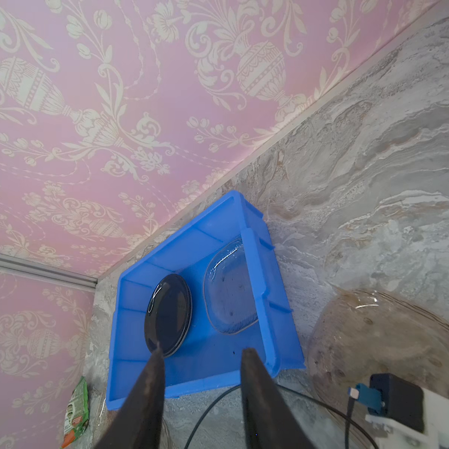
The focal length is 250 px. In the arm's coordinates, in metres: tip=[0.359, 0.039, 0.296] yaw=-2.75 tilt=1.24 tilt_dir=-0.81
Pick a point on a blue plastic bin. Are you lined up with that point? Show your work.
Blue plastic bin: at (203, 367)
Where the gripper would land, going straight down: (373, 385)
Gap right in the picture ≈ -0.278 m
Gap up in the picture ≈ 0.041 m
Picture right, in the arm's axes = (cos(yaw), sin(yaw)) = (cos(-2.75), sin(-2.75)) = (-0.924, -0.382)
Picture up, in the arm's axes = (-sin(yaw), cos(yaw)) = (0.382, -0.924)
Move = gap right × picture right + gap up × picture up = -0.278 × (-0.924, -0.382) + 0.041 × (0.382, -0.924) = (0.273, 0.068) m
Target = tip + move = (0.359, 0.039) + (0.273, 0.068) = (0.632, 0.107) m
Distance to move = √(0.273² + 0.068²) = 0.281 m
Lined up (within 0.02 m)? 0.281 ≥ 0.02, so no
